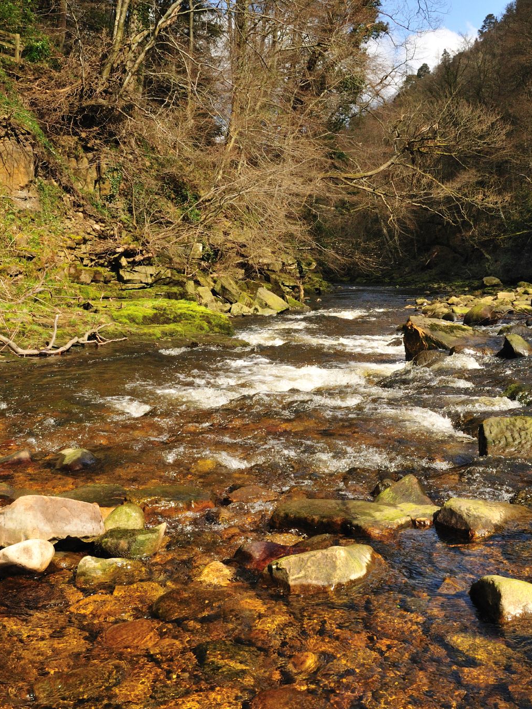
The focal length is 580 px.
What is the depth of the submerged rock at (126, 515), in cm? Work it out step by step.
Edge pixels: (103, 521), (144, 518)
Real span: about 26.3 cm
Span in the image = sqrt((144 - 103)^2 + (521 - 518)^2) = 41 px
Depth = focal length * real span / span in the image = 580 * 26.3 / 41 = 372.0 cm
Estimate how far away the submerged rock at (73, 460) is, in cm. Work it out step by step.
Edge pixels: (55, 461), (97, 458)
Real span: about 36.6 cm
Span in the image = sqrt((97 - 55)^2 + (461 - 458)^2) = 42 px
Depth = focal length * real span / span in the image = 580 * 36.6 / 42 = 505.4 cm
